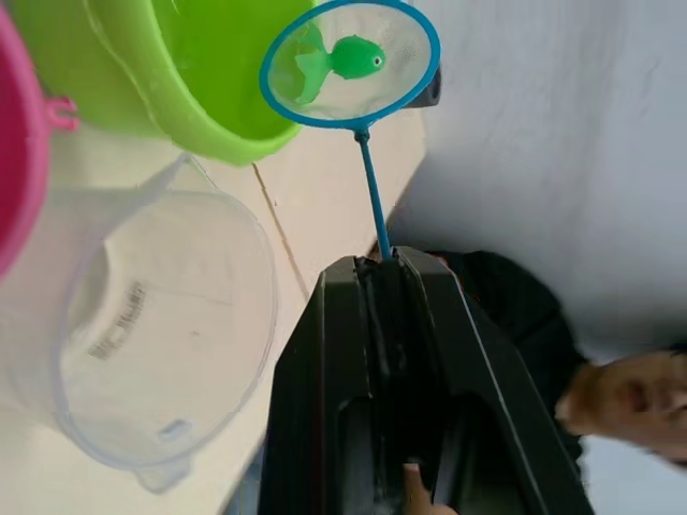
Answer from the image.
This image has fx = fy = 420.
How long would a straight line from the surface at (364, 50) to the surface at (165, 105) be?
=> About 8.4cm
Need the closer of the surface at (364, 50) and the surface at (500, 269) to the camera.
=> The surface at (364, 50)
Of the surface at (663, 338) and the surface at (165, 105), which is a longer way from the camera?
=> The surface at (663, 338)
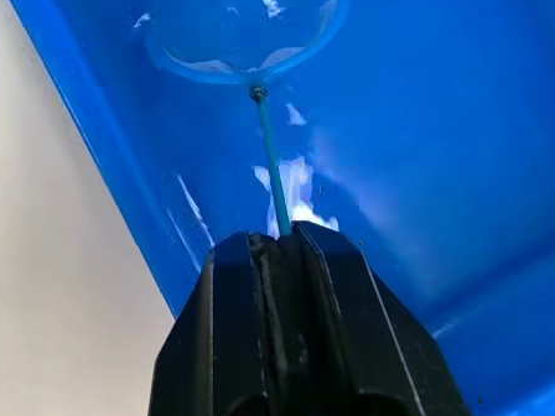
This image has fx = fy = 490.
How long would a straight line from the surface at (268, 348) to the surface at (175, 16) be?
=> About 12.5cm
Need the closer of the surface at (46, 208) and the surface at (265, 337) to the camera.
=> The surface at (265, 337)
Of the surface at (46, 271) and the surface at (52, 24), which is a longer way from the camera?
=> The surface at (46, 271)
